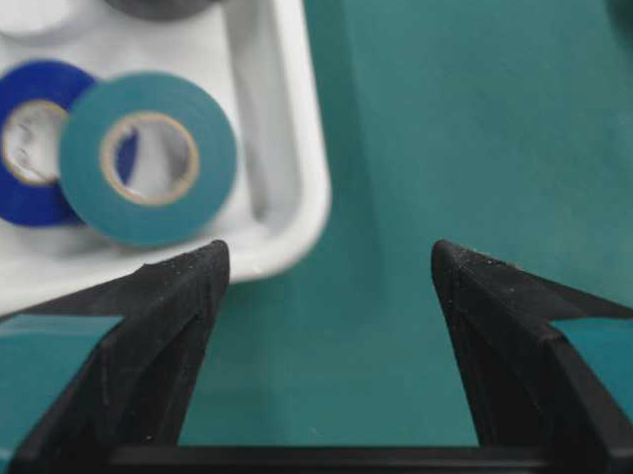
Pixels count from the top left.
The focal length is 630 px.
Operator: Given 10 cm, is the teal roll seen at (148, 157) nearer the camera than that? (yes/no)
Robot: No
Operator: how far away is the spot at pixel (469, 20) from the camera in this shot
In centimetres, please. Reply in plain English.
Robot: Maybe 26.4 cm.
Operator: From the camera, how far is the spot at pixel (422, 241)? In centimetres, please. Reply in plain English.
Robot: It's about 26.6 cm away.
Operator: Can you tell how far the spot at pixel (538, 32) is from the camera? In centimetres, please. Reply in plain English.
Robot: 25.9 cm, roughly.
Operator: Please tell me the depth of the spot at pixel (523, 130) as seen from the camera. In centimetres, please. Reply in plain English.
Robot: Roughly 26.0 cm.
